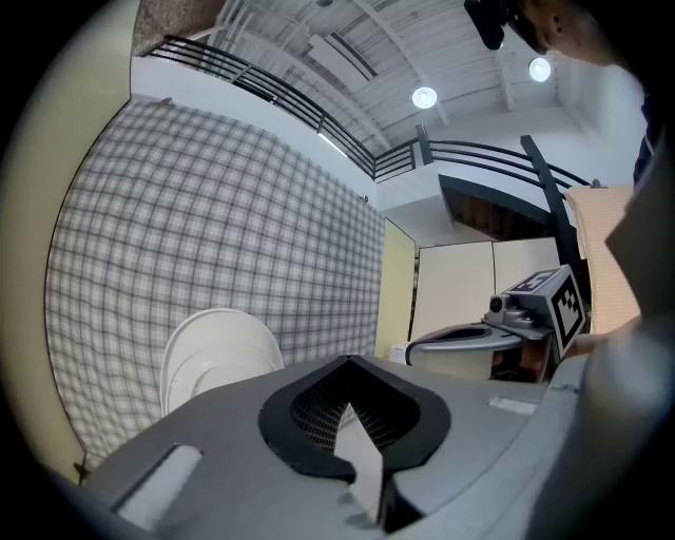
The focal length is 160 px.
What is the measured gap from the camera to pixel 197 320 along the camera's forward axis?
13.04 inches

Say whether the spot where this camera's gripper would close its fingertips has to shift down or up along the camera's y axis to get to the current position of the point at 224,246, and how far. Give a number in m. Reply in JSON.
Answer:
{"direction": "up", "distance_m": 0.149}

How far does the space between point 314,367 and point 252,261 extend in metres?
0.61

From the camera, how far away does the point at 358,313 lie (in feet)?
3.46

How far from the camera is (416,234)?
287.5 centimetres

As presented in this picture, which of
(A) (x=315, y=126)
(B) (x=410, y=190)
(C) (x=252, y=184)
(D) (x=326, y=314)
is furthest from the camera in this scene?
(B) (x=410, y=190)

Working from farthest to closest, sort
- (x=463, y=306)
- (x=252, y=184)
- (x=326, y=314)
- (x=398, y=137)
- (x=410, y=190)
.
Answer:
1. (x=398, y=137)
2. (x=410, y=190)
3. (x=463, y=306)
4. (x=326, y=314)
5. (x=252, y=184)

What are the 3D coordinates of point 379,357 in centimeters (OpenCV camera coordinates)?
(33.7, 73.4, 125.4)

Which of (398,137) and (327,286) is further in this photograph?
(398,137)

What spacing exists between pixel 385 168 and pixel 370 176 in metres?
0.33

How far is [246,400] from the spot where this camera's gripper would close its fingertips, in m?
0.08

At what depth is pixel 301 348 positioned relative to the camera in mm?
735

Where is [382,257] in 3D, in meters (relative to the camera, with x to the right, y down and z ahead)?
(0.349, -0.115, 1.284)

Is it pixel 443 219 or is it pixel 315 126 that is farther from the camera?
pixel 443 219

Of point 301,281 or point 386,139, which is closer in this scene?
point 301,281

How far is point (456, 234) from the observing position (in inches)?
105.22

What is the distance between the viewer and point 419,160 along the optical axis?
2177mm

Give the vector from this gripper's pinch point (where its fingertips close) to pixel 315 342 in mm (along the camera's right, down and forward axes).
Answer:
(-136, 322, 690)

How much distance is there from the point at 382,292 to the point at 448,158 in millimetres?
2276

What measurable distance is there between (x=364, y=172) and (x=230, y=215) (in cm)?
244.2

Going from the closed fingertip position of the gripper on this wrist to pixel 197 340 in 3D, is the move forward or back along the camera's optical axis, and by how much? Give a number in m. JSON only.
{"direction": "forward", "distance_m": 0.191}

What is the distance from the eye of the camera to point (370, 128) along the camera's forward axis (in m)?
2.77

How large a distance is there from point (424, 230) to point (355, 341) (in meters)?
2.52

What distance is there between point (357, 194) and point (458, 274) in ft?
4.49

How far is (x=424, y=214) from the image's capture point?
226.8cm

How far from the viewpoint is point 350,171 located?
208.5 centimetres

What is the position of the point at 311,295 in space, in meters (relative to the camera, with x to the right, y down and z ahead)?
(-0.143, 0.122, 0.792)
